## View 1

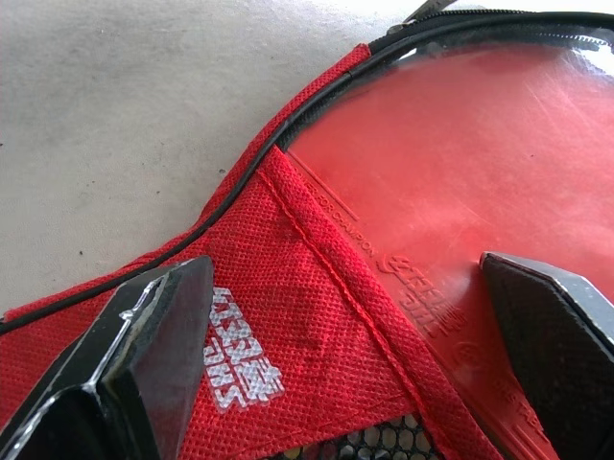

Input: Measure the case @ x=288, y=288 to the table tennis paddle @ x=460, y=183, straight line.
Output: 6.1 cm
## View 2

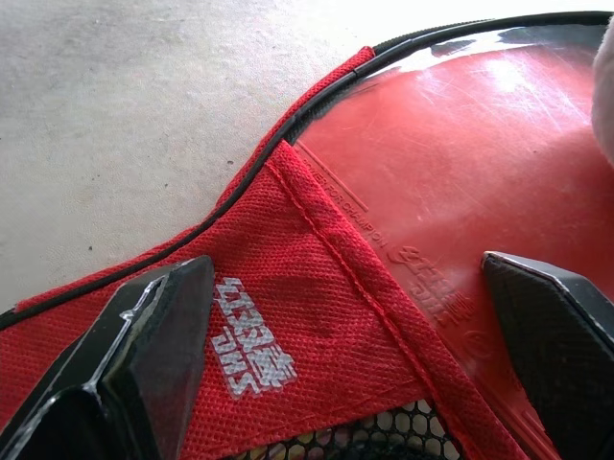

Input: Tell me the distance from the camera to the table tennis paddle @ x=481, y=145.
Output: 11.8 cm
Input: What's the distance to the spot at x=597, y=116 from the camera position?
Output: 11.3 cm
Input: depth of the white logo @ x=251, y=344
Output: 9.3 cm
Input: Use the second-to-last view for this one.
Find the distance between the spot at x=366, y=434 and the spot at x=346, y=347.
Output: 1.8 cm
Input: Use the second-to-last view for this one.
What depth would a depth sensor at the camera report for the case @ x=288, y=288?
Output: 9.7 cm
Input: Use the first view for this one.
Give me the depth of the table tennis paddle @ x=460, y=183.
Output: 11.3 cm
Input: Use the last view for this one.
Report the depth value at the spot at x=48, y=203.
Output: 12.3 cm
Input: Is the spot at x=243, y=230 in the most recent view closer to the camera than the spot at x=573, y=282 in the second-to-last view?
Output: nope
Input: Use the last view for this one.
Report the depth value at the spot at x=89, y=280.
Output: 10.8 cm
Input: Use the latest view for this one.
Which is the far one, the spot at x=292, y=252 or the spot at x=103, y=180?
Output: the spot at x=103, y=180
